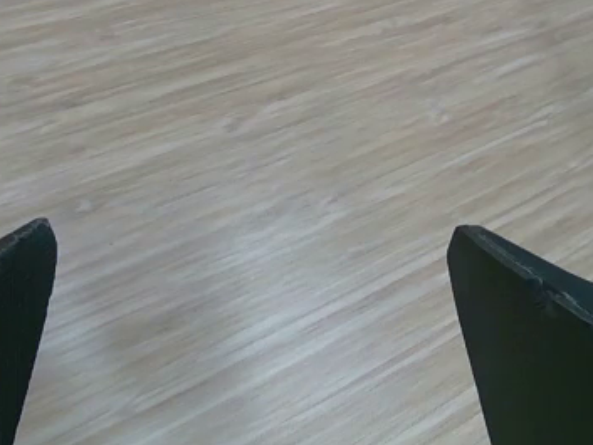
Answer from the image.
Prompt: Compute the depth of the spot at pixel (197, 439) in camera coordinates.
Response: The depth at the spot at pixel (197, 439) is 24.6 cm.

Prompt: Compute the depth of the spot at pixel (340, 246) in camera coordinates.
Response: The depth at the spot at pixel (340, 246) is 28.3 cm.

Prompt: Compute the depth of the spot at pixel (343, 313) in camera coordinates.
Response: The depth at the spot at pixel (343, 313) is 27.9 cm.

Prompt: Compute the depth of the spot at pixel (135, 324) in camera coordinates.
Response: The depth at the spot at pixel (135, 324) is 24.3 cm.

